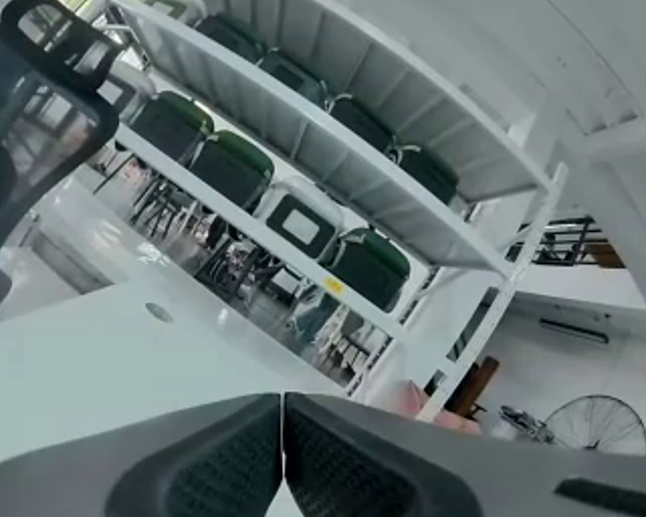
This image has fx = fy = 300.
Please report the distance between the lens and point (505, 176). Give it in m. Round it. 1.61 m
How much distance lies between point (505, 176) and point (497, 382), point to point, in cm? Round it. 580 cm
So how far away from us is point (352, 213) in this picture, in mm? 2017 mm
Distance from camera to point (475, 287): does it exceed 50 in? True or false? true
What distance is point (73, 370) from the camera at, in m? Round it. 0.28 m
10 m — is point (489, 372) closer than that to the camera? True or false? true
